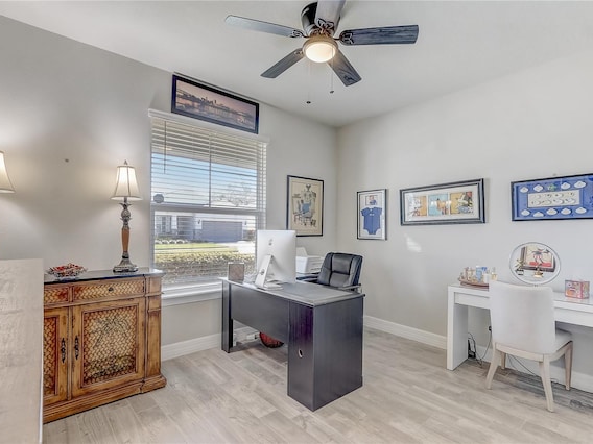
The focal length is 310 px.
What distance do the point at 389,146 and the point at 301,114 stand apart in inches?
49.3

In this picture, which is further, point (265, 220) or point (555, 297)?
point (265, 220)

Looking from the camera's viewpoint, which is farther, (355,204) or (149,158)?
(355,204)

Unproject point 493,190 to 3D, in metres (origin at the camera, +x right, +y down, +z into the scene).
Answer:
(1.99, -0.32, 3.06)

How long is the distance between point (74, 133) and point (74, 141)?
6 cm

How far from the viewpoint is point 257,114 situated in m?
3.77

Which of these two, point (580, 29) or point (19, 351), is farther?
point (580, 29)

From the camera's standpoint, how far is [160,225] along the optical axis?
10.3 feet

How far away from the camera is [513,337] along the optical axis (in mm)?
2339

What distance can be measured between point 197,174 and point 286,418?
2433 millimetres

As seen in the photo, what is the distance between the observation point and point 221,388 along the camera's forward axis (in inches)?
100

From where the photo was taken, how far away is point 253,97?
12.0ft

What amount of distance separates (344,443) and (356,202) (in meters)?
3.06

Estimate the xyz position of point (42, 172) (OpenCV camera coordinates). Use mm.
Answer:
(-1993, -390, 2536)

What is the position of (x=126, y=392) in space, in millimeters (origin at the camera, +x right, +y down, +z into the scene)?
(-1273, 1287, 2404)

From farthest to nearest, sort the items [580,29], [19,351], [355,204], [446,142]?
[355,204]
[446,142]
[580,29]
[19,351]

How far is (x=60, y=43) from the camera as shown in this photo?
2604 mm

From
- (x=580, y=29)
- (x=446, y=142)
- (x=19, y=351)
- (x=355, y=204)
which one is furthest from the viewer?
(x=355, y=204)

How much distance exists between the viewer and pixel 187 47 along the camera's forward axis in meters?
2.70

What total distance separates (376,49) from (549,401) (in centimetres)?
303

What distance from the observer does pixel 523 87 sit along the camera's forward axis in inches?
113

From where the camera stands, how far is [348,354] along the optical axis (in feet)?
8.02

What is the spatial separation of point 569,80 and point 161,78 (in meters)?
3.73
